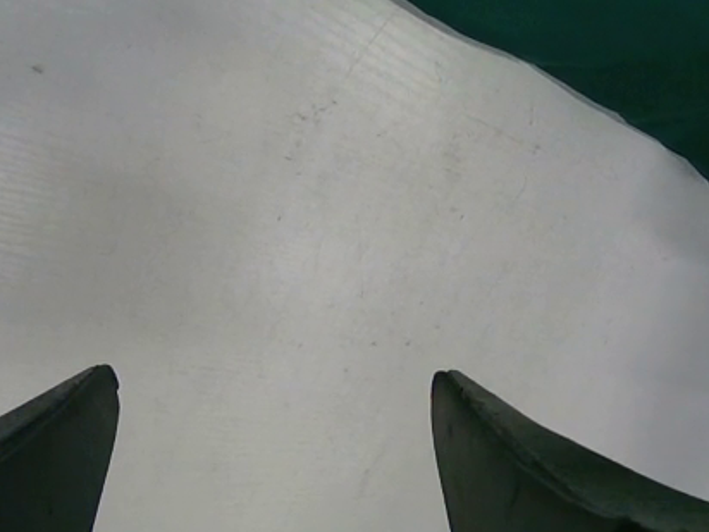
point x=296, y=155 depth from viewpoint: 0.28 m
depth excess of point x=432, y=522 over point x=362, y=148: 0.17 m
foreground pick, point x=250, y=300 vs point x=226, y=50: Point x=226, y=50
